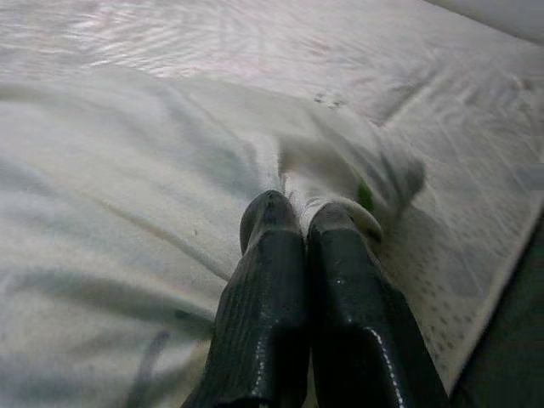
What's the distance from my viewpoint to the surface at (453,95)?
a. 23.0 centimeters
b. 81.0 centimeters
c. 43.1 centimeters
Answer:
b
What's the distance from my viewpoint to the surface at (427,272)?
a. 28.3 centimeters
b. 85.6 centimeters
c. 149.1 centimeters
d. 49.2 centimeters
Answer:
d
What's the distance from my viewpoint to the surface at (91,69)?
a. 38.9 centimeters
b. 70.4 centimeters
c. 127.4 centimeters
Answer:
b
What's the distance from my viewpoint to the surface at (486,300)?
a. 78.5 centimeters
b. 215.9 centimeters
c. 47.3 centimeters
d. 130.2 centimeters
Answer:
c
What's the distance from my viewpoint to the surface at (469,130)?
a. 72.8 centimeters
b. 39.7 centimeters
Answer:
a
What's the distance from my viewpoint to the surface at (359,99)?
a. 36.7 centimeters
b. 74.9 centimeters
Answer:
b
